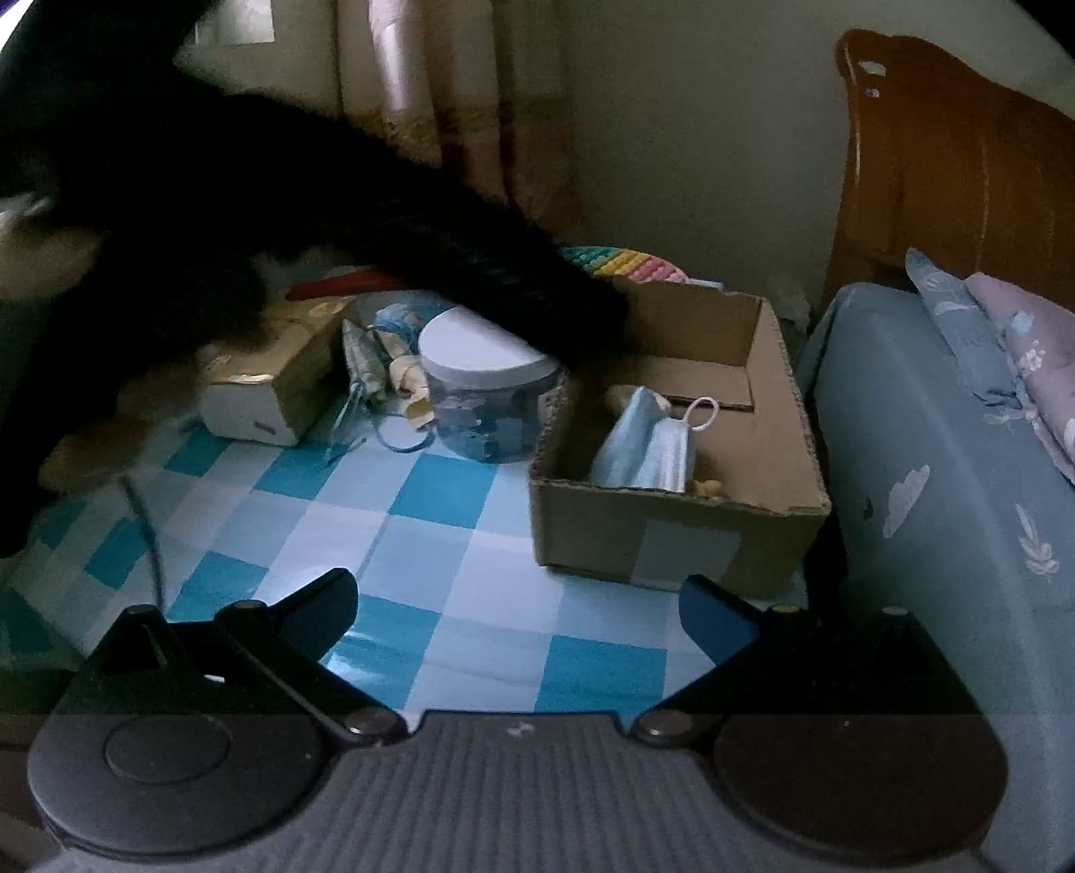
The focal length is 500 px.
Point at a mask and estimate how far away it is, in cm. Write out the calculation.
Pixel: (647, 450)
Edges: (614, 425), (694, 458)
Size in the image = sqrt((694 - 614)^2 + (458 - 425)^2) = 87 px
Actual size: about 4.7 cm
Depth = focal length * actual size / size in the image = 500 * 4.7 / 87 = 27.0 cm
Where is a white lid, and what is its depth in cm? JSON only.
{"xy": [464, 350], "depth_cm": 28.8}
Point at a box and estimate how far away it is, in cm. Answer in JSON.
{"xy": [699, 340], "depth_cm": 37.0}
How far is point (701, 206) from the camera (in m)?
1.008
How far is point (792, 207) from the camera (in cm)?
92.5
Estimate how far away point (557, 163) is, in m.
0.919
